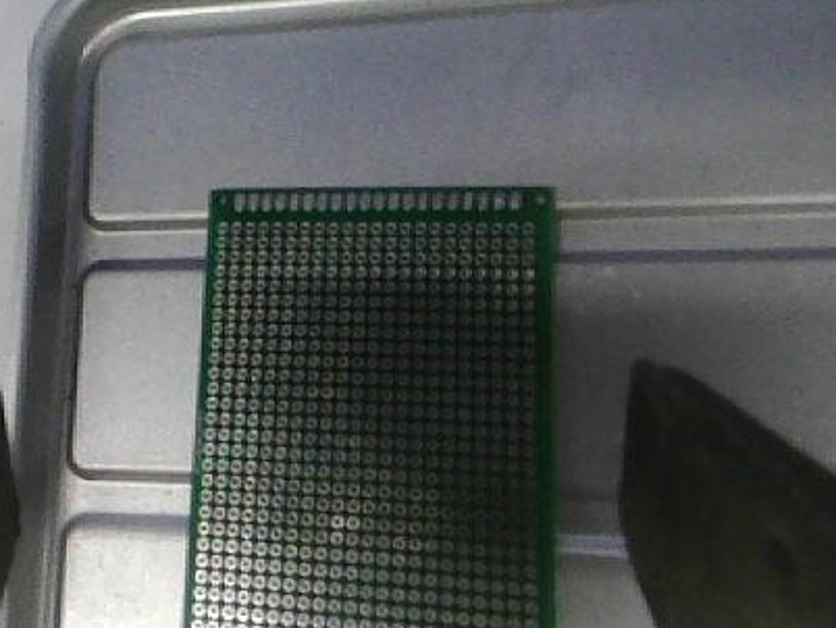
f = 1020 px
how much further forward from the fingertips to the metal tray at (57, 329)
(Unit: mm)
71 millimetres
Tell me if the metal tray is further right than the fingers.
no
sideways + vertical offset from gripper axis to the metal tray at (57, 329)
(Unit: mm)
left 48 millimetres, down 23 millimetres
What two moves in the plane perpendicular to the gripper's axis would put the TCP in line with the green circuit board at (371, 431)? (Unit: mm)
right 9 millimetres, down 30 millimetres
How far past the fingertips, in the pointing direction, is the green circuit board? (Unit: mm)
49 millimetres
